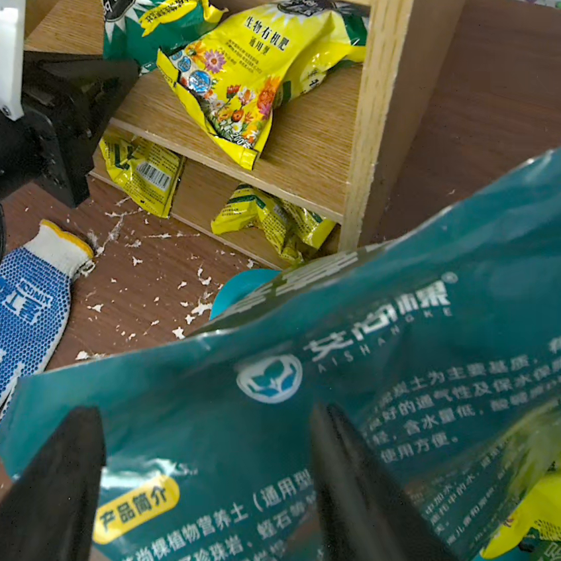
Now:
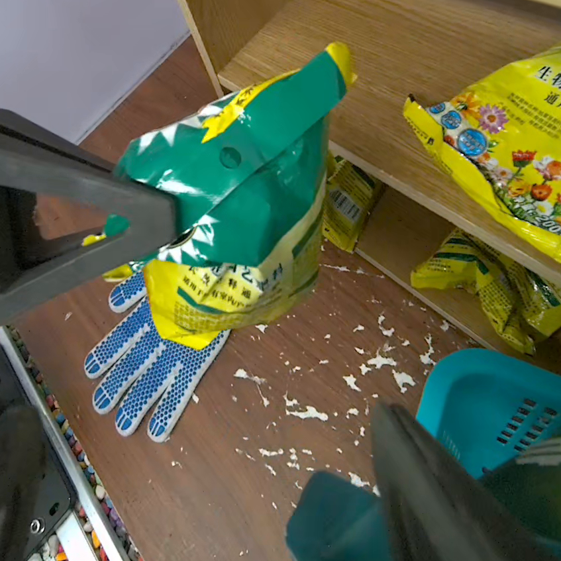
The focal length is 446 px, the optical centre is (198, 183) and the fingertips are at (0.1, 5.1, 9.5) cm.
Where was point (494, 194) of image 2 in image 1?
[207, 120]
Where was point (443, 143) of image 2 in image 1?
[178, 84]
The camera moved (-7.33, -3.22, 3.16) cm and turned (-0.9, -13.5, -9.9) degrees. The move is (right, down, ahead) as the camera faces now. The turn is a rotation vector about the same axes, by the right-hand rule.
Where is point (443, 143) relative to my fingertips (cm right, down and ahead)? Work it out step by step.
Match in image 1: (178, 84)
Lens distortion: small
Without the rotation = (178, 84) rotated by (0.9, 13.5, 9.9) degrees = (302, 82)
Shift in x = 302 − 443 = -141 px
Pixels from centre = 302 − 198 = 104 px
Depth = (focal length × move right − pixels from centre × move ahead) ÷ shift = (446 × (-7.33) − 104 × 3.16) ÷ (-141) = (-3269.18 − 328.64) ÷ (-141) = -3597.82 ÷ (-141) = 25.5 cm
Right of the camera = (x − centre x) × depth ÷ focal length = (443 − 198) × 25.5 ÷ 446 = 14.0 cm
Down from the camera = (y − centre y) × depth ÷ focal length = (143 − 183) × 25.5 ÷ 446 = -2.3 cm
Offset = (right, down, depth) − fingertips = (14.0, -2.3, 25.5) − (0.1, 5.1, 9.5) = (13.9, -7.4, 16.0) cm
Would the fingertips close on that exact spot? no
